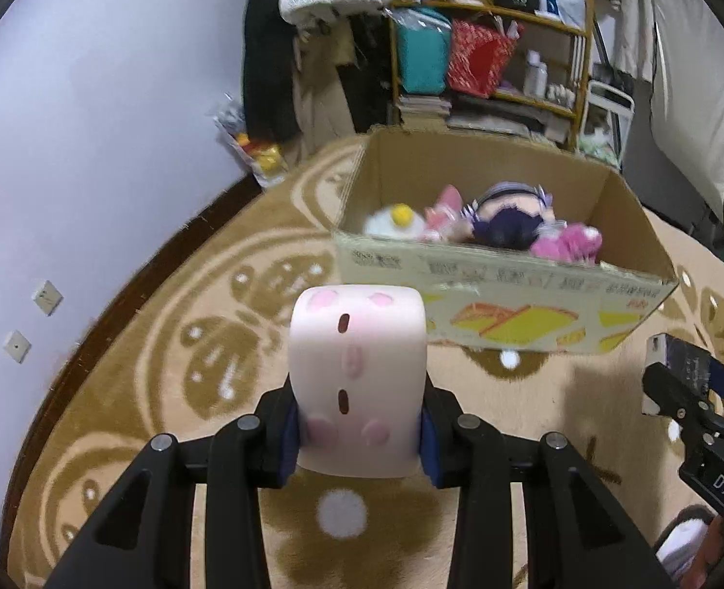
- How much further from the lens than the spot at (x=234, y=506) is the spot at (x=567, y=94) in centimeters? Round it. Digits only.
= 66
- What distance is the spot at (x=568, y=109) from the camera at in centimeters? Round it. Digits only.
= 71
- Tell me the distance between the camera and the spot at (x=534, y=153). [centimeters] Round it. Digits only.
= 21
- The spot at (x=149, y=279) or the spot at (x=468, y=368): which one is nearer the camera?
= spot at (x=468, y=368)
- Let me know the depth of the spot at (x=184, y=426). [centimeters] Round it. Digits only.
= 20
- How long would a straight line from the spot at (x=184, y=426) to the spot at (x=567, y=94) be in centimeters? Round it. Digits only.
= 132
